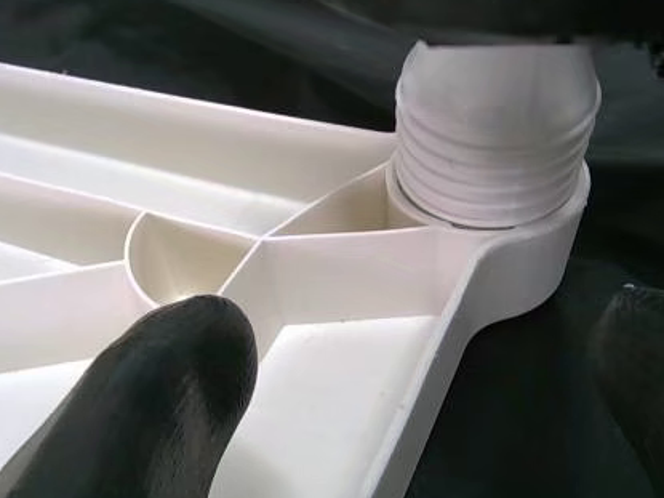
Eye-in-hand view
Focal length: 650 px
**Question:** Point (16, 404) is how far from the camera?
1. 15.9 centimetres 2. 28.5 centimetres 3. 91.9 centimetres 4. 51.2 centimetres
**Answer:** 1

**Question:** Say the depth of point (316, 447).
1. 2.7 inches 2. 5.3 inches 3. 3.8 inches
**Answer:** 2

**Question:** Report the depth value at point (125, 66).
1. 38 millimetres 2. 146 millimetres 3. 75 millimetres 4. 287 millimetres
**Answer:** 4

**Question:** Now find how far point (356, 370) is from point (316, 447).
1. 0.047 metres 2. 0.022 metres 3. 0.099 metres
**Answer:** 2

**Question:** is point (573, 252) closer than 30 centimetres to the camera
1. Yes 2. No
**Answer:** 1

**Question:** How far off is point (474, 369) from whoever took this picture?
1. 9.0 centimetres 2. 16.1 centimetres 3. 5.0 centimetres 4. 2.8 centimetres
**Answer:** 2

